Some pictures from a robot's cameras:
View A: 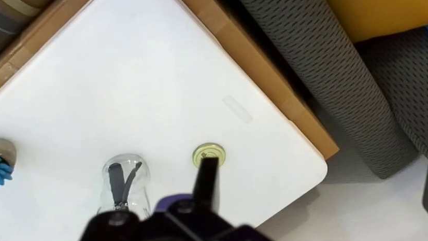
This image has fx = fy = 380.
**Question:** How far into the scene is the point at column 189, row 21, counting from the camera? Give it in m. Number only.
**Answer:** 0.614

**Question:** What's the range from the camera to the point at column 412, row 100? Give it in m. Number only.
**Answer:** 0.830

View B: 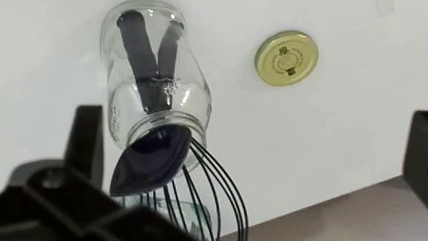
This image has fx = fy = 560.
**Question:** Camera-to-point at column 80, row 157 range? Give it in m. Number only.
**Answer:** 0.125

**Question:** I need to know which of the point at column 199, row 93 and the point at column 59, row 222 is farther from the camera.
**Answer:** point at column 199, row 93

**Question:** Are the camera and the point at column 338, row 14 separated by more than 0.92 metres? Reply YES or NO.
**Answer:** NO.

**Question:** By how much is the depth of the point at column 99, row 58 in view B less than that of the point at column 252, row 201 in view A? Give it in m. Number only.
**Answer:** 0.323

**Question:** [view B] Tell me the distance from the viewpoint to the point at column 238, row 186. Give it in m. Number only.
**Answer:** 0.718

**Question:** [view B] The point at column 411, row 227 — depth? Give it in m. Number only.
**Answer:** 0.972

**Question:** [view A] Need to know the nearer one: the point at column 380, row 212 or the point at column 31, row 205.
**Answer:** point at column 31, row 205

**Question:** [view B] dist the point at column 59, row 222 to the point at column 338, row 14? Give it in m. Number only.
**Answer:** 0.512

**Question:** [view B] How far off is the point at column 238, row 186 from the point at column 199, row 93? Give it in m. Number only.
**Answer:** 0.270

